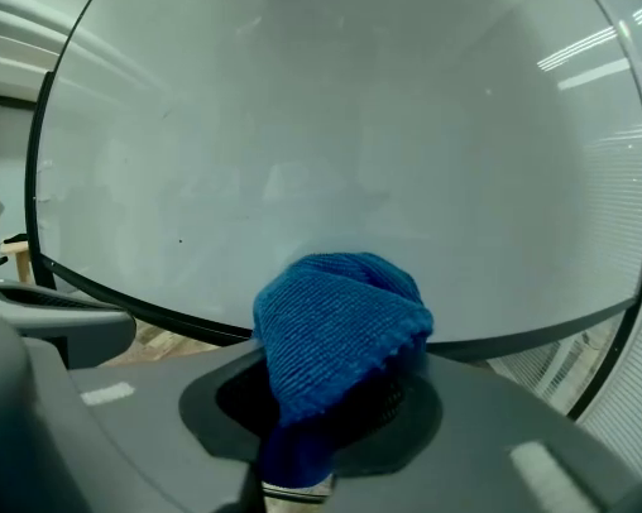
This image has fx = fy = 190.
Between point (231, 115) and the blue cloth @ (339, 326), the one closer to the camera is the blue cloth @ (339, 326).
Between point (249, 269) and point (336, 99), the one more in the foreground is point (336, 99).
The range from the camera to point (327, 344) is 68 mm.
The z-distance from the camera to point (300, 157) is 151 mm.
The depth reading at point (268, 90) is 136 mm.
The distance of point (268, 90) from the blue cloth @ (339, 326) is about 199 mm.
